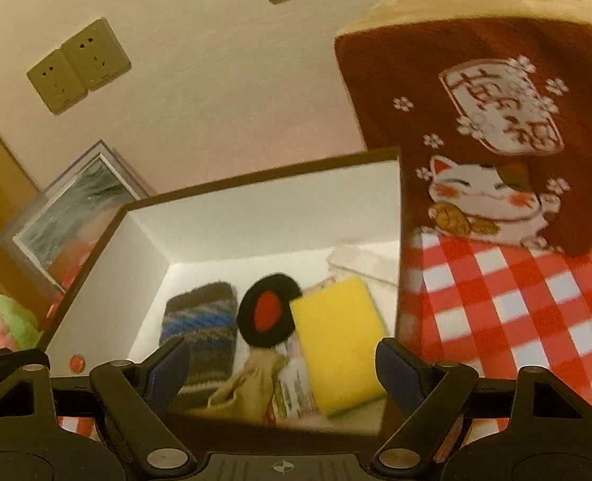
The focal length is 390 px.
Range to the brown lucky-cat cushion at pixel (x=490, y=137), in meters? about 0.288 m
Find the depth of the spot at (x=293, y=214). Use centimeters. about 42.1 cm
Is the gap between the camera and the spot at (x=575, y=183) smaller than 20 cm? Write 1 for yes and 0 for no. 0
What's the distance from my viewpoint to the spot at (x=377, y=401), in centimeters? about 28.9 cm
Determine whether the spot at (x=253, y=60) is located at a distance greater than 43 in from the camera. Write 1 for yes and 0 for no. 0
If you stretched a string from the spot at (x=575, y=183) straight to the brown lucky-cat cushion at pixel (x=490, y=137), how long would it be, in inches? about 3.3 in
